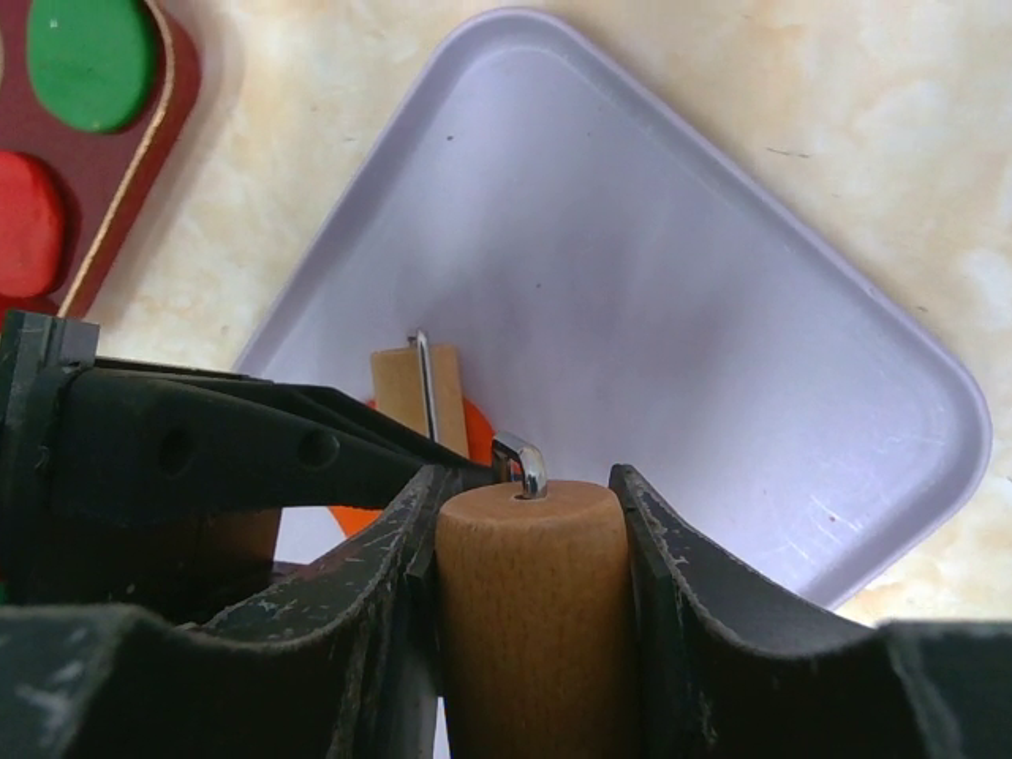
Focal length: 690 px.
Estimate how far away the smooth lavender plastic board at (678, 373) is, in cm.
24.1
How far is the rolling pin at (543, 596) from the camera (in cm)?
10.2
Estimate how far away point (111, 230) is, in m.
0.28
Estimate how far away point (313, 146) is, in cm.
25.9
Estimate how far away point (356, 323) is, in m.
0.27
